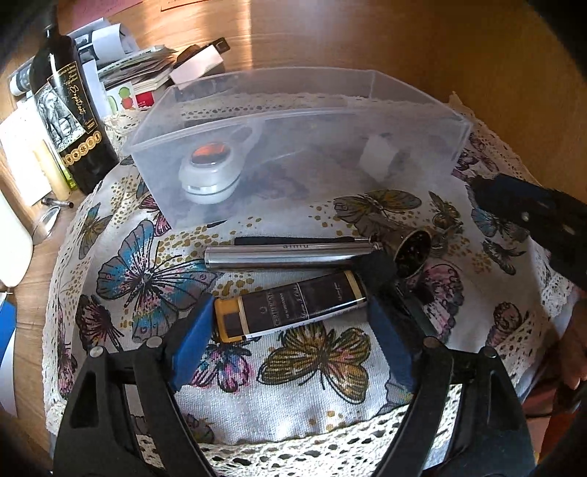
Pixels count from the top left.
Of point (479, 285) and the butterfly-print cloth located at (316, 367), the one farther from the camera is point (479, 285).
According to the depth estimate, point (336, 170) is 5.7 in from the camera.
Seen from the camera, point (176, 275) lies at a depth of 4.9 in.
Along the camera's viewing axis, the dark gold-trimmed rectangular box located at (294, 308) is 4.1 in out.
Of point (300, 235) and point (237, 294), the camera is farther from point (300, 235).
